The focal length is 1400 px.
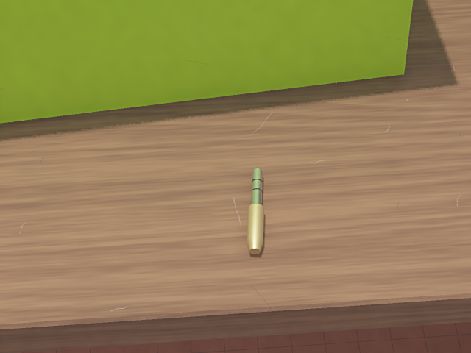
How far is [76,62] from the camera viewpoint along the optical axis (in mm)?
857

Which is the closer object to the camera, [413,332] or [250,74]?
[250,74]

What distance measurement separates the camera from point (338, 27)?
87.0cm

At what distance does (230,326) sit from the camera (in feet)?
2.632

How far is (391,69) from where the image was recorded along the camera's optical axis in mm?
907

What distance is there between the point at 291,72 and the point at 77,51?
13.9 centimetres

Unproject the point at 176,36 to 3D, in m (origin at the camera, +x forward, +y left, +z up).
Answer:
(0.854, 0.036, 0.085)

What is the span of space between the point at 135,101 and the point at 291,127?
0.101m

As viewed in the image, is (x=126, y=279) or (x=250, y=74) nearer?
(x=126, y=279)

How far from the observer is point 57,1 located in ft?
2.680

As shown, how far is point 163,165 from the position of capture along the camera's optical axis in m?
0.864

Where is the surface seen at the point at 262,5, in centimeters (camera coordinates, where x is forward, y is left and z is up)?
(84.6, -1.6, 10.3)

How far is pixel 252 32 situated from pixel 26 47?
5.44 inches

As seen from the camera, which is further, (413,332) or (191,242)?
(413,332)

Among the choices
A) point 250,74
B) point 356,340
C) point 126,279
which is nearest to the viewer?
point 126,279

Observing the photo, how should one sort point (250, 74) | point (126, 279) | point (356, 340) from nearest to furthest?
point (126, 279), point (250, 74), point (356, 340)

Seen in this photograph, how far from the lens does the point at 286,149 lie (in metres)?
0.872

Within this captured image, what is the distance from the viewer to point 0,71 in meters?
0.852

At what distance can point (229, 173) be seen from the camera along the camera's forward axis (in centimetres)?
86.0

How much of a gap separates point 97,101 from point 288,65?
12.3 centimetres

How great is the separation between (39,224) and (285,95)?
0.183 m

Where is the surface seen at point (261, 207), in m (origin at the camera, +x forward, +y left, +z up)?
(0.831, -0.015, -0.018)

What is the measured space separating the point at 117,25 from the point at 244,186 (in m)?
0.124
